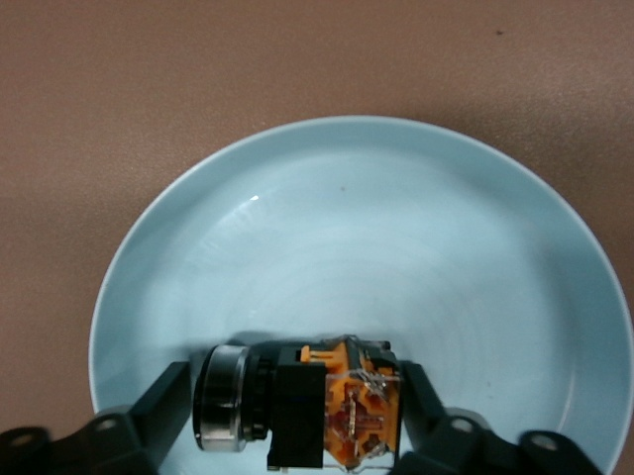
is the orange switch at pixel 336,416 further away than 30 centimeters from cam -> Nope.
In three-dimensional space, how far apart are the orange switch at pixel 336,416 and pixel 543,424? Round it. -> Approximately 8 centimeters.
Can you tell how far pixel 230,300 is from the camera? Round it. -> Approximately 14 centimeters.
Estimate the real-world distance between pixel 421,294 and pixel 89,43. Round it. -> Approximately 15 centimeters.
